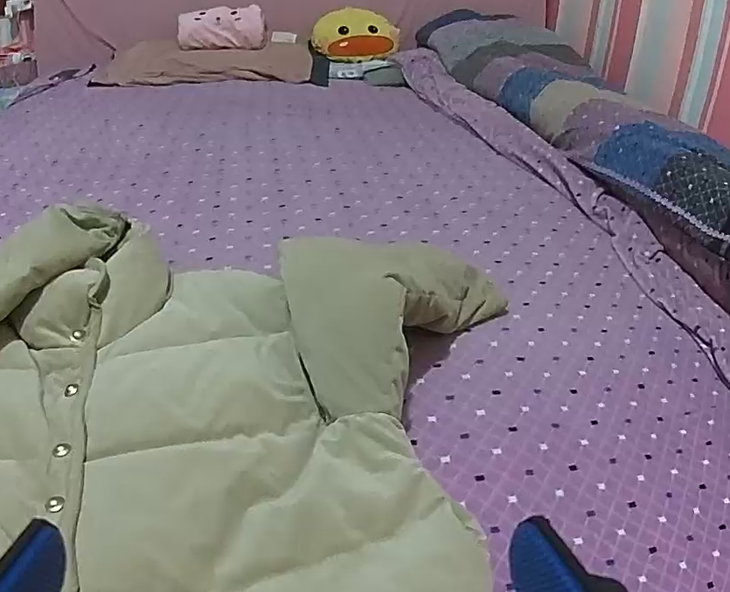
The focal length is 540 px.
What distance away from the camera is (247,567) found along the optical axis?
0.997 ft

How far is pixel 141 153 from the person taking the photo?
97.0cm

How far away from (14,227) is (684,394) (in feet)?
3.187

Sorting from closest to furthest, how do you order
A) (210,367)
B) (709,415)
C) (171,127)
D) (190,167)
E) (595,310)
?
(210,367) < (709,415) < (595,310) < (190,167) < (171,127)

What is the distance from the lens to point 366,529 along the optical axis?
33.1 centimetres

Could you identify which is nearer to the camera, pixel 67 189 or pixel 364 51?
pixel 67 189

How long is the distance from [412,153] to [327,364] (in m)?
0.758

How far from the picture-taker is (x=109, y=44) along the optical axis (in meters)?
1.659

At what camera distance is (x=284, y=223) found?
0.766 m

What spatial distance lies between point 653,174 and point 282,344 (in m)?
0.705

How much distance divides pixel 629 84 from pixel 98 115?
1.555m

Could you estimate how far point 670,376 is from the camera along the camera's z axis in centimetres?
58.8

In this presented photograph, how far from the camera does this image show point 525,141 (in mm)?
1131

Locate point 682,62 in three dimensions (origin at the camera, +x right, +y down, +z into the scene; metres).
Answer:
(0.913, -0.677, 1.230)

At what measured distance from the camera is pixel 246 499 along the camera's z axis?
35.1 cm

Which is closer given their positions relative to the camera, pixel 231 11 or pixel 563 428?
pixel 563 428

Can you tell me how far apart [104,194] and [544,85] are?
1008 mm

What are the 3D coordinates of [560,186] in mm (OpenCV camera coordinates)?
(389, -221, 1004)

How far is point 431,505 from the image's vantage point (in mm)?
346

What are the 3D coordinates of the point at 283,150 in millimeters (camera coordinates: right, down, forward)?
(-151, -286, 1020)

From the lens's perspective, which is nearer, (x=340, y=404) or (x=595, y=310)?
(x=340, y=404)

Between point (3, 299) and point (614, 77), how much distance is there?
70.70 inches

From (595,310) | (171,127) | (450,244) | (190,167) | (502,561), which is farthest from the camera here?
(171,127)
